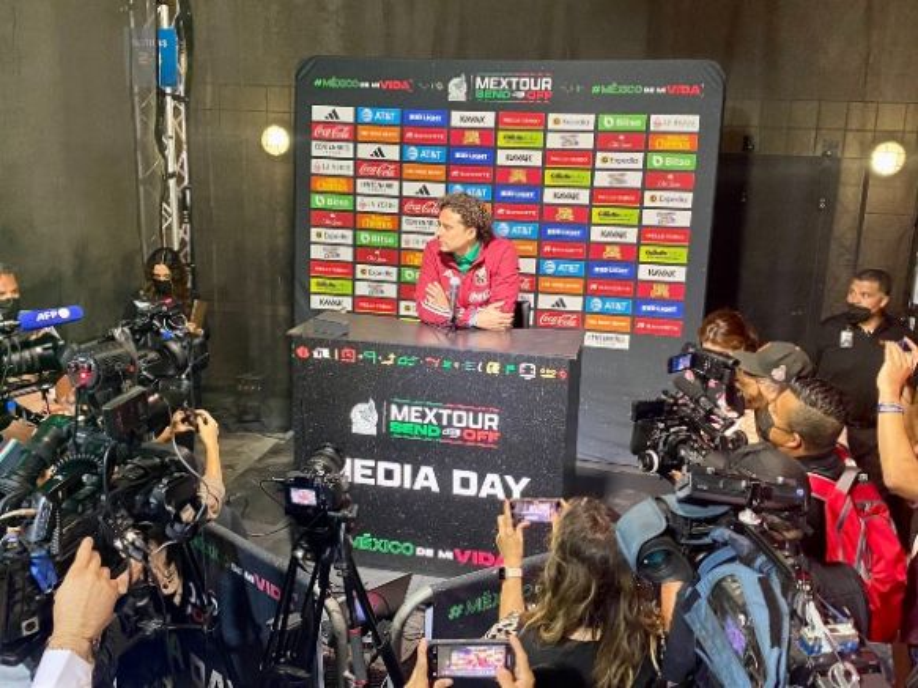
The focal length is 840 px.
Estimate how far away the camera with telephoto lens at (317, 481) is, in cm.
212.7
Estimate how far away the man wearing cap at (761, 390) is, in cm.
248.8
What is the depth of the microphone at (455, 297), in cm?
320.9
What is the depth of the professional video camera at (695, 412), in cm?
219.9
